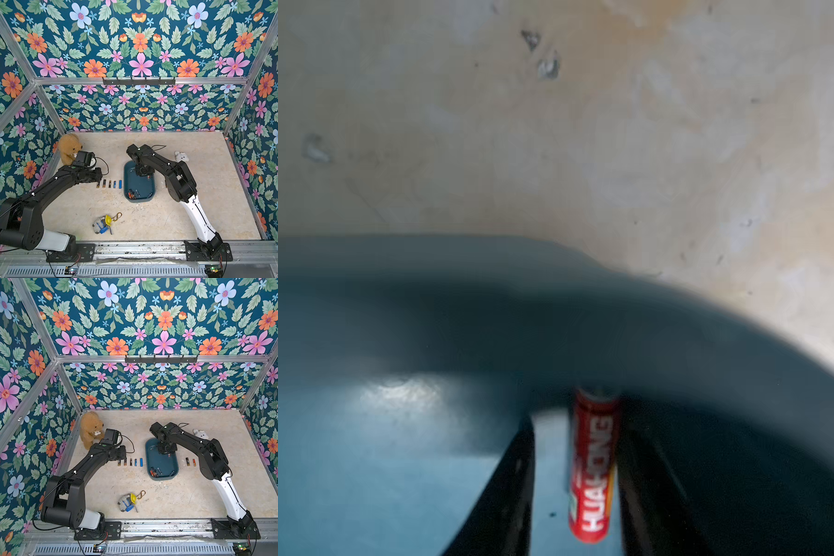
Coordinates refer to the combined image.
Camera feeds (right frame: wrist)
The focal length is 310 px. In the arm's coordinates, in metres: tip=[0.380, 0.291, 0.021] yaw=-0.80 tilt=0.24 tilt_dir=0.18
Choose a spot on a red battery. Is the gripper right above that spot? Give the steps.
Red battery: pixel (592, 466)
Spot straight below the gripper: (576, 453)
Offset right in the picture ~ 0.003 m
Offset up in the picture ~ 0.003 m
Picture right, in the arm's axes = (cos(yaw), sin(yaw)) = (cos(-0.80), sin(-0.80)) = (0.697, -0.717)
Picture up, in the arm's axes = (-sin(yaw), cos(yaw)) = (0.717, 0.697)
Move = offset right * picture right + offset up * picture up = 0.003 * (0.697, -0.717) + 0.003 * (0.717, 0.697) = (0.004, 0.000) m
New position = tip + move = (0.380, 0.291) + (0.004, 0.000) = (0.384, 0.291) m
Length of the move = sqrt(0.004**2 + 0.000**2) = 0.004 m
Lined up (within 0.02 m)? 0.004 < 0.02, so yes
